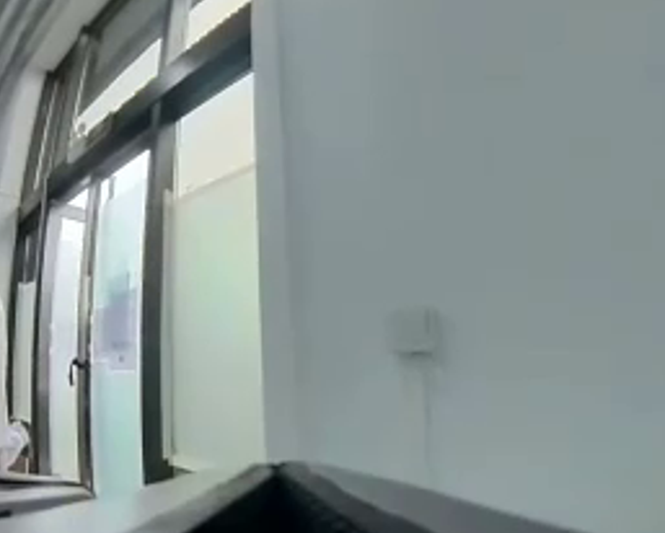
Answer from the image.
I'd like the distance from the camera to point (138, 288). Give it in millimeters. About 1732 mm from the camera.
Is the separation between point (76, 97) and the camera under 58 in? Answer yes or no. no
